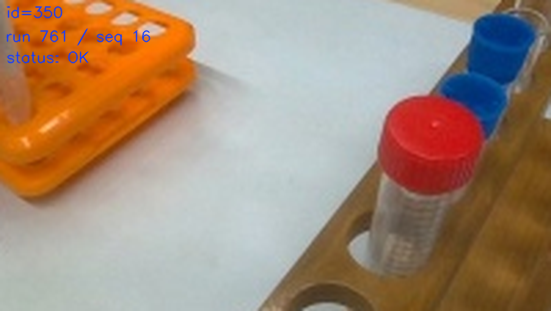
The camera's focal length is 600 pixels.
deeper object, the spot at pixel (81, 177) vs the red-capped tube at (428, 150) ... The spot at pixel (81, 177).
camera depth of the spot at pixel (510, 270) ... 9.6 in.
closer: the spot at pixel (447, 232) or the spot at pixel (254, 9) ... The spot at pixel (447, 232).
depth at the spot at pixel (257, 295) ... 10.1 in.
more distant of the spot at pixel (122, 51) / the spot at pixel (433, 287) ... The spot at pixel (122, 51).
